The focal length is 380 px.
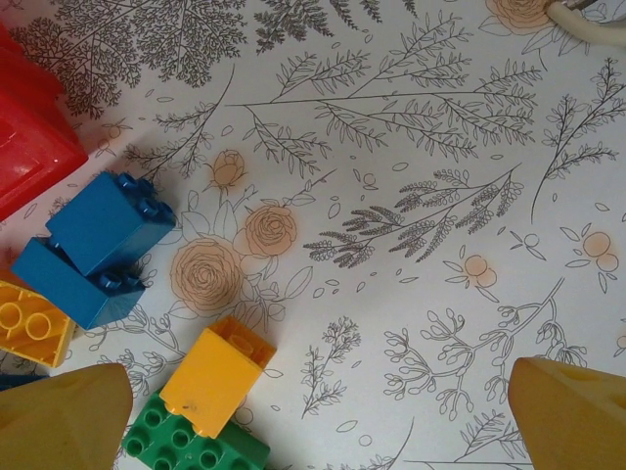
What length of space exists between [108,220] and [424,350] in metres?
0.161

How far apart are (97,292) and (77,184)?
0.072 metres

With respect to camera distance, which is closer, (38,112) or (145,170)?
(38,112)

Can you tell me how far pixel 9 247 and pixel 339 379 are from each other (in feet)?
0.640

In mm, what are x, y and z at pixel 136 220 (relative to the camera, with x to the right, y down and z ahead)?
(-81, -6, 171)

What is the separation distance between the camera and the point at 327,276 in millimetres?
194

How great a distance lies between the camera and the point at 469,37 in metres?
0.191

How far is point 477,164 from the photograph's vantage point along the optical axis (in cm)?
18.9

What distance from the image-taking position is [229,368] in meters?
0.165

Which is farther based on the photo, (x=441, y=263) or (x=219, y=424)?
(x=441, y=263)

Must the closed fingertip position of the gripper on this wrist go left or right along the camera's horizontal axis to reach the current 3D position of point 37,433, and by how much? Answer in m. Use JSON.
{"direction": "left", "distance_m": 0.049}

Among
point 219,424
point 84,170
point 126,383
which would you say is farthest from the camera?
point 84,170

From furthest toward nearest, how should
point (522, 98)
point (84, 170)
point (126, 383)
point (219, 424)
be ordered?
point (84, 170), point (522, 98), point (219, 424), point (126, 383)

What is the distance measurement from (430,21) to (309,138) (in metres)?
0.086

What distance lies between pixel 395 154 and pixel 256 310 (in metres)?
0.107

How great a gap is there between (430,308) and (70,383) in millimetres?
154

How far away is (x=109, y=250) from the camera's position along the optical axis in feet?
0.563

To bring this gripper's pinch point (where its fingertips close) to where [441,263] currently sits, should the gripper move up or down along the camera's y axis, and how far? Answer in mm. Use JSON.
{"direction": "up", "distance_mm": 21}

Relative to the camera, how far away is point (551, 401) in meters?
0.079

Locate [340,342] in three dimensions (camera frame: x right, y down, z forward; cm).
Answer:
(1.3, 5.4, 19.2)

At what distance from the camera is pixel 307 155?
0.197m

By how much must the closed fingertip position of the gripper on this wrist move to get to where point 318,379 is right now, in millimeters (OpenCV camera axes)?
(0, 38, 100)

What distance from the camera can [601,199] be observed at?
183mm

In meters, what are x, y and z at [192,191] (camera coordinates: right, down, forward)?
(-0.065, -0.023, 0.202)

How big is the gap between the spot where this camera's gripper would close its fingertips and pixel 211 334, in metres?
0.087

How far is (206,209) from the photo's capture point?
7.90 inches

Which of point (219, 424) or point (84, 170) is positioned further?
point (84, 170)
